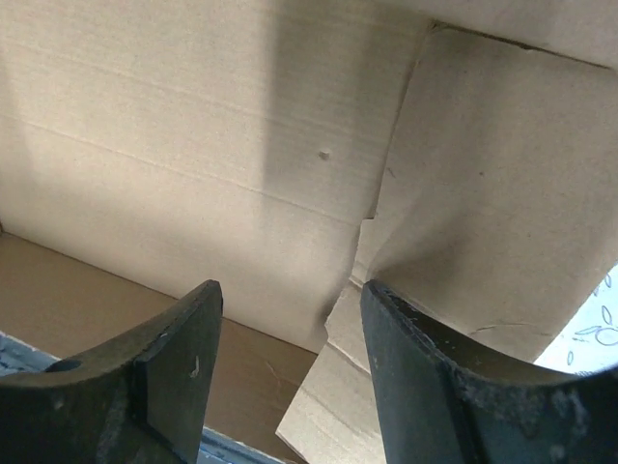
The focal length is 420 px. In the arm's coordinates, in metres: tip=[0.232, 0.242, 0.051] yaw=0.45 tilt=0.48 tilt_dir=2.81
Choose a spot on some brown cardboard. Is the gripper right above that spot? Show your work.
Brown cardboard: pixel (544, 155)
Going straight down, the gripper lands at: (329, 225)
Offset right in the picture ≈ 0.068 m
Offset up in the picture ≈ 0.054 m
Picture right, in the arm's axes = (cos(yaw), sin(yaw)) = (cos(0.45), sin(0.45)) = (0.900, 0.435)
Picture up, in the arm's axes = (-sin(yaw), cos(yaw)) = (-0.435, 0.900)
Move = offset right * picture right + offset up * picture up = 0.068 * (0.900, 0.435) + 0.054 * (-0.435, 0.900) = (0.038, 0.078) m
Target = tip + move = (0.232, 0.242) + (0.038, 0.078) = (0.270, 0.320) m
Distance to move = sqrt(0.038^2 + 0.078^2) = 0.087 m
Lined up (within 0.02 m)? 0.087 >= 0.02, so no
